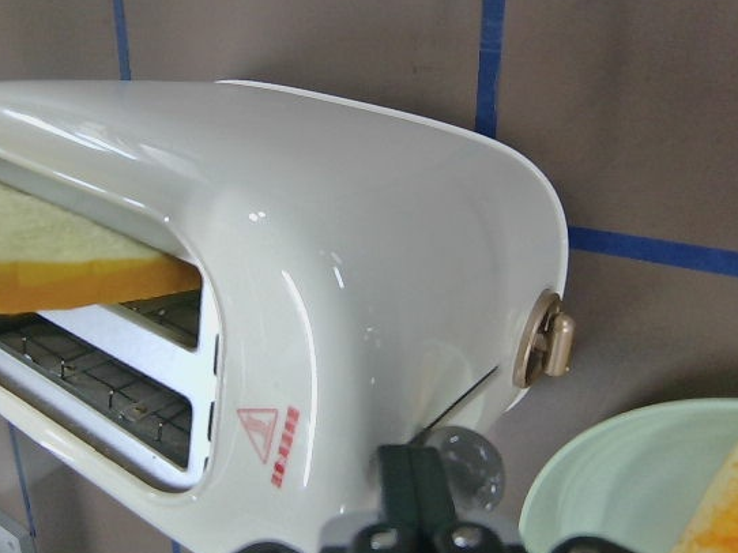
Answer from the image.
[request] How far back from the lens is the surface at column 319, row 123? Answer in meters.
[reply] 0.228 m
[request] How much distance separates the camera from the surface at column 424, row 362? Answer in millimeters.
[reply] 167 mm
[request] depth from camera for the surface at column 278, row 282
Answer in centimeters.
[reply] 15.0 cm
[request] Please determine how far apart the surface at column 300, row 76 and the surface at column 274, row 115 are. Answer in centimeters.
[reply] 10.5 cm
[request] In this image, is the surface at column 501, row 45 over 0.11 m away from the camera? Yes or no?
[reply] yes
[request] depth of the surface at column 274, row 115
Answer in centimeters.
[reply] 23.0 cm
